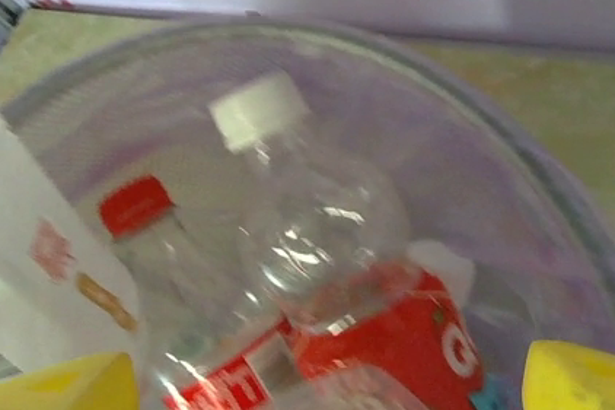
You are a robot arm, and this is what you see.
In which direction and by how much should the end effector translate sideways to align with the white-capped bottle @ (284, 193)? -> 1.3 cm left to line up with the white-capped bottle @ (284, 193).
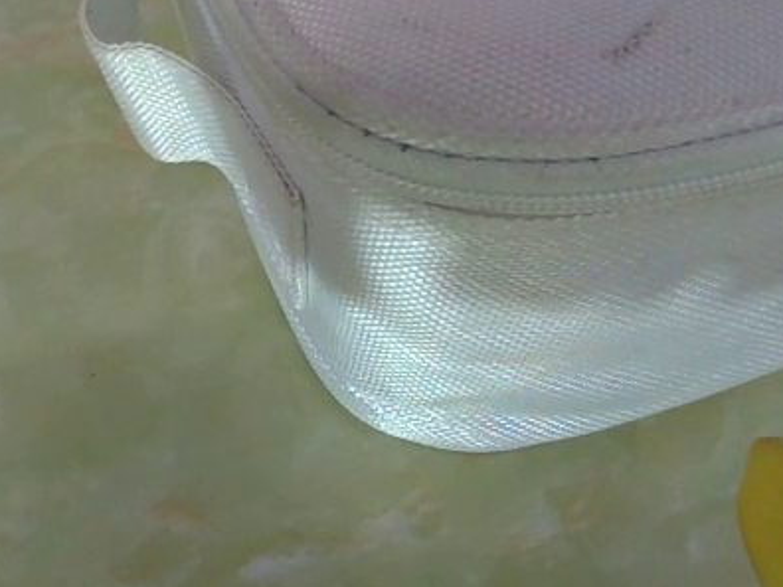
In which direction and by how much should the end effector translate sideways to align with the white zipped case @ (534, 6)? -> 2.7 cm right to line up with the white zipped case @ (534, 6).
